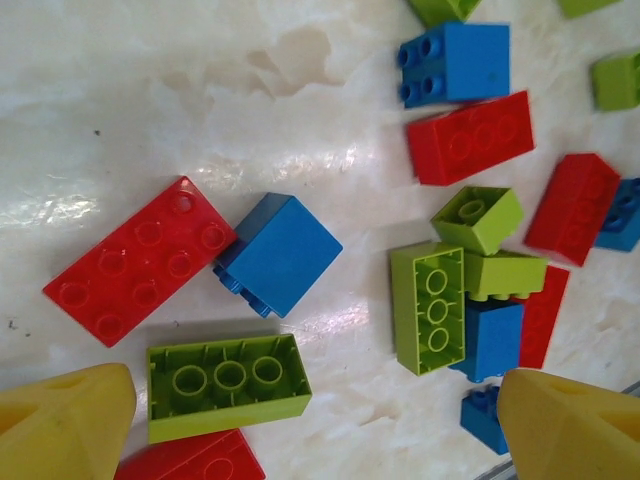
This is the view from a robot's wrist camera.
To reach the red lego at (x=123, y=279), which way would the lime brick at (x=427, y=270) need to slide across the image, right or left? left
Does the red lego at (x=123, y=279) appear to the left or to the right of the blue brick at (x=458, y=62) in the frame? left
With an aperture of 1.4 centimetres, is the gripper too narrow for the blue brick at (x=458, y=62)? yes
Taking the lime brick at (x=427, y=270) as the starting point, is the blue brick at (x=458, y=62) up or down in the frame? up
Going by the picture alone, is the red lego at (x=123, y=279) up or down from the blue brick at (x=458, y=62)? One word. down
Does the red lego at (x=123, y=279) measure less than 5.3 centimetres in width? yes
